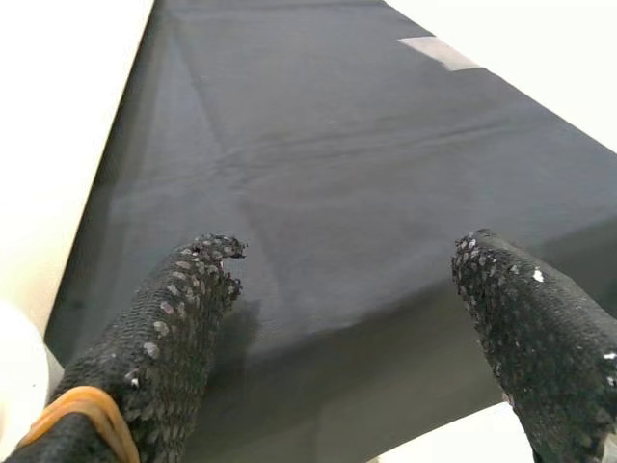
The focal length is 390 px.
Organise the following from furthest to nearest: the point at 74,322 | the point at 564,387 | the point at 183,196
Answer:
the point at 183,196
the point at 74,322
the point at 564,387

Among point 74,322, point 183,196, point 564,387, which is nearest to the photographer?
point 564,387

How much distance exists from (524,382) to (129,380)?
68 millimetres

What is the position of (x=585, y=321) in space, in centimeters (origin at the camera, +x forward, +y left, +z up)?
(6.2, -4.4, -1.5)

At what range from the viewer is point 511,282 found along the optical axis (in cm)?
7.7

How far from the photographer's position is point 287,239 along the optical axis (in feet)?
0.641

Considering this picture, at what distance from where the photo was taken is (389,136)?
27.1 centimetres

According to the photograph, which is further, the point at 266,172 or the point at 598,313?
the point at 266,172

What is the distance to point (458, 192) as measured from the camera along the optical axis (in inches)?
9.13

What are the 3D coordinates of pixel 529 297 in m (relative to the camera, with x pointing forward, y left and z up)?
(0.069, -0.039, -0.012)

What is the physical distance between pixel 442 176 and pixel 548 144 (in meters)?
0.091

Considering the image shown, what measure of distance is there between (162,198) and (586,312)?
7.80 inches

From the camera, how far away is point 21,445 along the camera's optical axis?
0.051 metres

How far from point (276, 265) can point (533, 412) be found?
0.128 metres

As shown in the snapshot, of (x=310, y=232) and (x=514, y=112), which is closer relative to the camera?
(x=310, y=232)

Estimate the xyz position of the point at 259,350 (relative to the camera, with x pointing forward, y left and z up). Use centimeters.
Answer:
(15.1, 1.9, -4.7)

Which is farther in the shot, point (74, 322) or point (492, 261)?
point (74, 322)

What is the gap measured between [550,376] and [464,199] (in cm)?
17.5

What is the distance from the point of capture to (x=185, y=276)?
7.7cm

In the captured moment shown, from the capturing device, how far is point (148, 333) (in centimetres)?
6.3

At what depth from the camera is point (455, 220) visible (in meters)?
0.214

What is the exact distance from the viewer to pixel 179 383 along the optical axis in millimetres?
67

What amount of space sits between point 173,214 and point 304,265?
0.077 metres
